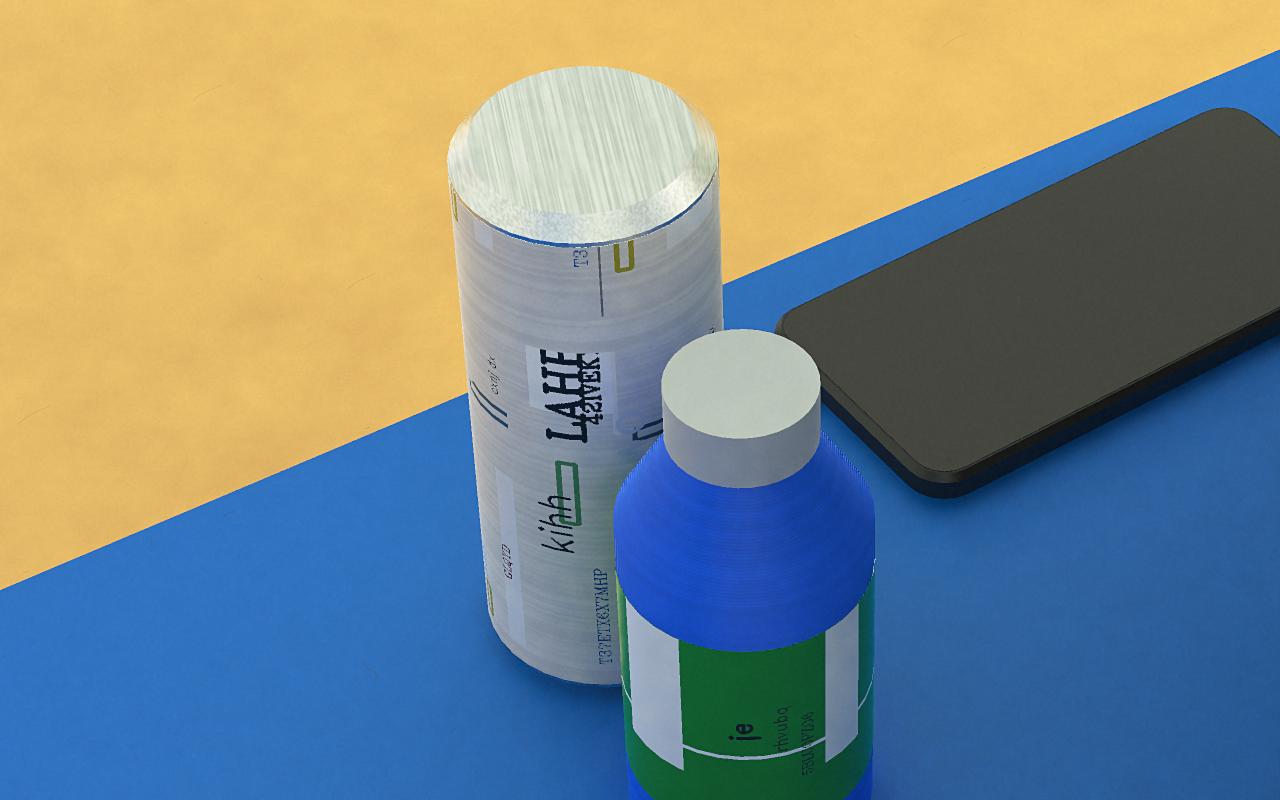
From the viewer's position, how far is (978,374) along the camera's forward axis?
865 mm

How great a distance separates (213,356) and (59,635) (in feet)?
3.258

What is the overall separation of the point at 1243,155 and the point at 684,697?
0.256 metres

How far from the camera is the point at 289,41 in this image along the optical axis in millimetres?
1990

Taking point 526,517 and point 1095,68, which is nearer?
point 526,517

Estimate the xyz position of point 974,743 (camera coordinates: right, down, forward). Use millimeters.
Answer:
(71, 72, 796)

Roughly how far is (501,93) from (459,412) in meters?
0.144

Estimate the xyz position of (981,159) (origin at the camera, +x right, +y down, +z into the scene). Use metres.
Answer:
(0.172, -0.121, 1.901)

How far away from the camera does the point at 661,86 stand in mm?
746

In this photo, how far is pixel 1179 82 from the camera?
1.939 meters

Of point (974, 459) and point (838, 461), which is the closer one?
point (838, 461)

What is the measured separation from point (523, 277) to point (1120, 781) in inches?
6.72

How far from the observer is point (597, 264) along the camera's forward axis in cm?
72.2

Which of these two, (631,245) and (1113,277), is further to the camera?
(1113,277)

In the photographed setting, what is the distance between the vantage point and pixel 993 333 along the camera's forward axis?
875 mm

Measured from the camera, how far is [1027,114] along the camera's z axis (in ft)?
6.316

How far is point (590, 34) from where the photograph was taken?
198.6 cm
